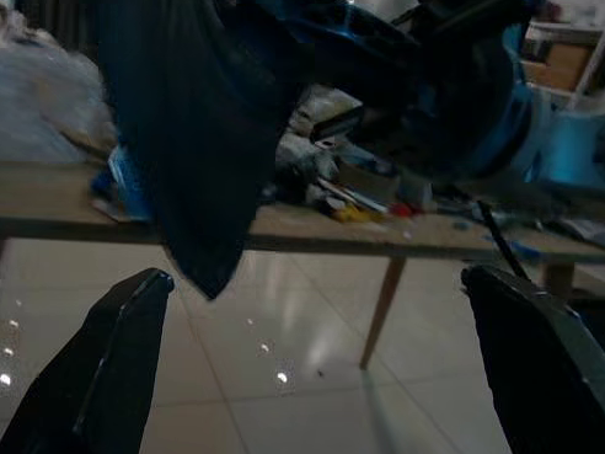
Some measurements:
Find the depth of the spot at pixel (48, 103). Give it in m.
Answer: Approx. 0.612 m.
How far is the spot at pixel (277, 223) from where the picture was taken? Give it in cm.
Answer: Approx. 55.6 cm.
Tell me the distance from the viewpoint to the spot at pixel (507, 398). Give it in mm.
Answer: Approx. 88 mm.
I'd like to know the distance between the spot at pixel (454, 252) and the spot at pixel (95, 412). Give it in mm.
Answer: Approx. 628 mm.
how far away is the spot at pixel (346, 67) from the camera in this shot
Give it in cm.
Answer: Approx. 16.9 cm.
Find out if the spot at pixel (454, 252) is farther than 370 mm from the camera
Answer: Yes.
